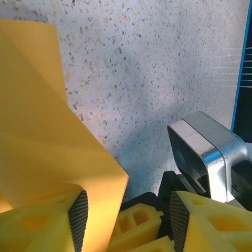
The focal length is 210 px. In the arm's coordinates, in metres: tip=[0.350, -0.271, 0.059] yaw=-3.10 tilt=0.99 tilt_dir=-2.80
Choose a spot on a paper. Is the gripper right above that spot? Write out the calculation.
Paper: pixel (16, 120)
Spot straight below the gripper: (104, 191)
Gap right in the image ~ -0.032 m
Gap up in the image ~ 0.039 m
Image right, in the arm's axes = (cos(yaw), sin(yaw)) = (cos(-3.10), sin(-3.10)) = (-0.999, -0.042)
Image up, in the arm's axes = (-sin(yaw), cos(yaw)) = (0.042, -0.999)
Move = gap right * image right + gap up * image up = -0.032 * (-0.999, -0.042) + 0.039 * (0.042, -0.999) = (0.034, -0.038) m
Goal = tip + move = (0.350, -0.271) + (0.034, -0.038) = (0.384, -0.309) m
Length of the move = sqrt(0.034**2 + (-0.038)**2) = 0.051 m
Lined up (within 0.02 m)? 0.051 >= 0.02, so no
